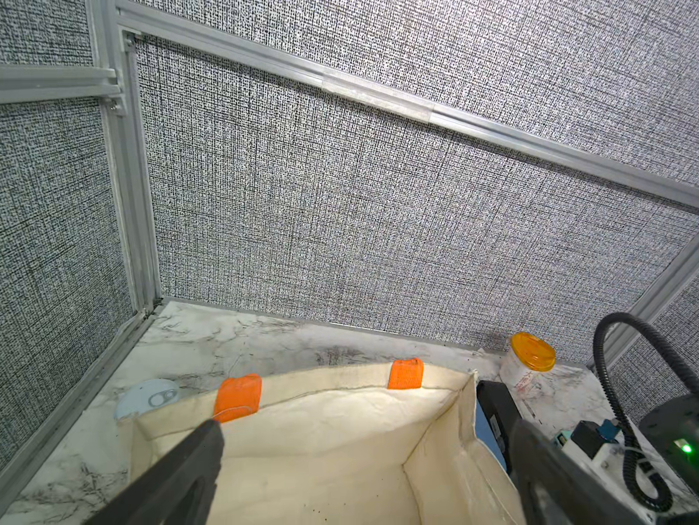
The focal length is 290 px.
Input: Which is farther from the spot the photo was taken from, the spot at (549,431) or the pale round lid at (147,398)?
Output: the spot at (549,431)
Input: I'd like the distance from the camera to the spot at (127,388).
Output: 474 millimetres
Input: How far is the pale round lid at (147,398) from the spot at (244,118)?
Output: 442 millimetres
Input: So how far away from us is the spot at (66,334) in this picture?
Output: 484 millimetres
Input: Depth reading at the spot at (244,118)?
Output: 531 millimetres
